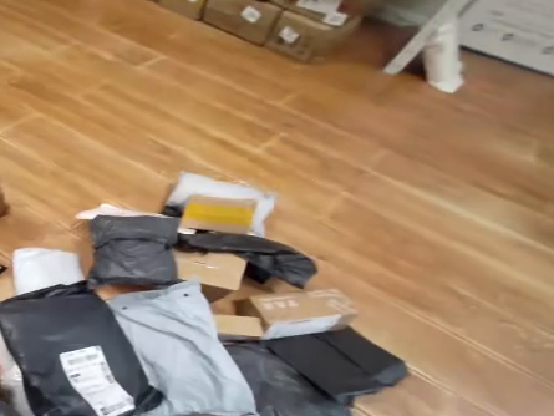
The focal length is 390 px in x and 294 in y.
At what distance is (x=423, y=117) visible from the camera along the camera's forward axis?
1740 millimetres

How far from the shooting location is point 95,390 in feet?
1.492

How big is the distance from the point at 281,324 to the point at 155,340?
8.80 inches

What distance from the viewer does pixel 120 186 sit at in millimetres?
893

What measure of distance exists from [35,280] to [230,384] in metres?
0.391

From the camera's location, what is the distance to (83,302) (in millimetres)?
609

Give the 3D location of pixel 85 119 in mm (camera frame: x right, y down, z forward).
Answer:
(-491, -330, 997)

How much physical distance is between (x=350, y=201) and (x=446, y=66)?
0.974m

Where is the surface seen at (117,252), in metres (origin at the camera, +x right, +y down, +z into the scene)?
(-0.231, 0.086, 0.563)

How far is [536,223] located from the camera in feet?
4.810

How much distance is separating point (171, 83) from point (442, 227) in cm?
93.3

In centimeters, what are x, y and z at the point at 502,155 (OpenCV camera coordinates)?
(66.3, -20.6, 170.9)

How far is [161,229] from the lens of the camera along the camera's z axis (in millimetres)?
636

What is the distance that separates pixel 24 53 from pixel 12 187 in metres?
0.712

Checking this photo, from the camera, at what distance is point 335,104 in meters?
1.546

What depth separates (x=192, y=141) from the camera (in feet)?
3.614

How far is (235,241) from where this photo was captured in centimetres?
71.8

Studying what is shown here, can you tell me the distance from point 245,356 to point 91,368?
27.3 centimetres
